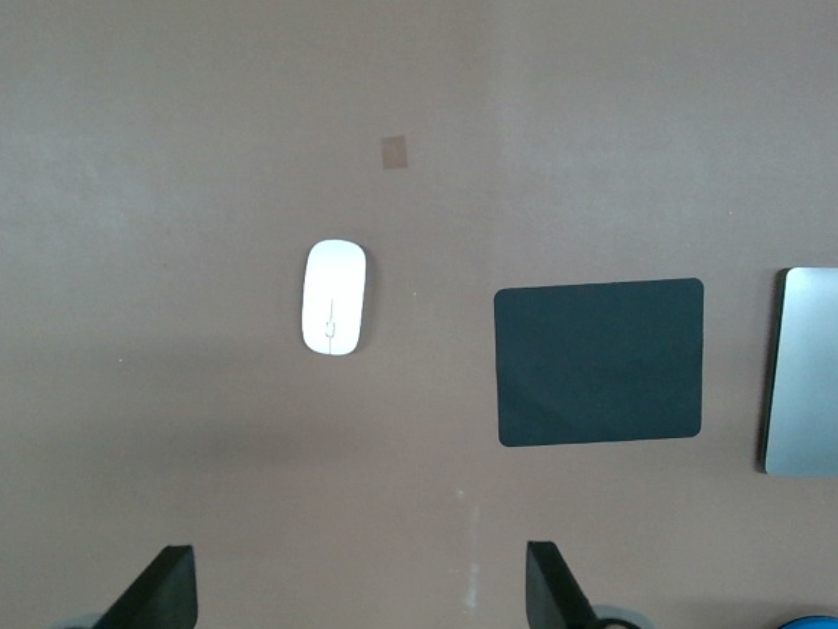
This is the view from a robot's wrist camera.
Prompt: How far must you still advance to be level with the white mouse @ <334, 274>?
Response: About 38.2 cm along the axis.

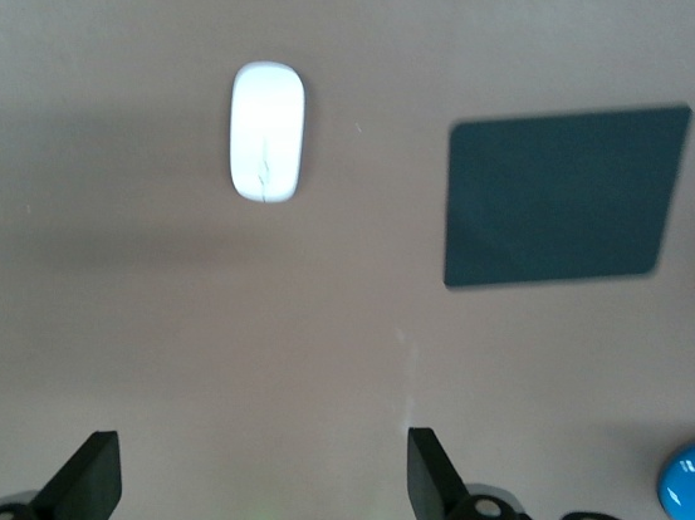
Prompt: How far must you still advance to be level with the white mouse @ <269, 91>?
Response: About 23.8 cm along the axis.

